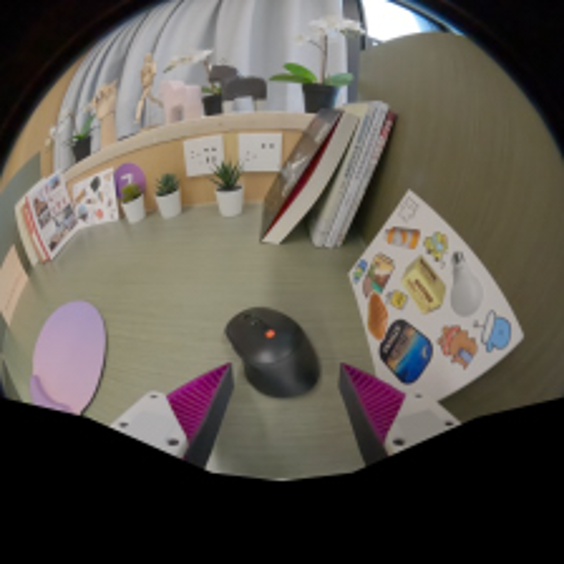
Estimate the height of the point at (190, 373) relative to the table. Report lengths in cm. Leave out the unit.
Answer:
0.0
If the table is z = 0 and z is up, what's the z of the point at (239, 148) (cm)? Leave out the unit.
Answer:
13.1
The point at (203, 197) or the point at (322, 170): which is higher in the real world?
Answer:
point at (322, 170)
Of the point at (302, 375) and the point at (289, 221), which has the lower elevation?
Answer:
point at (302, 375)
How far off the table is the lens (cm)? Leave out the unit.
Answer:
21.1
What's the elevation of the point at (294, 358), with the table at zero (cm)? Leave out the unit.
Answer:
3.4
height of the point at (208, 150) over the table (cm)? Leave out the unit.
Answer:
13.3
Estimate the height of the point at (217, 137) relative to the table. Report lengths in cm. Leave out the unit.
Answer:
16.1
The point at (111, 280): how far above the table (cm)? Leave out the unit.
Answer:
0.0
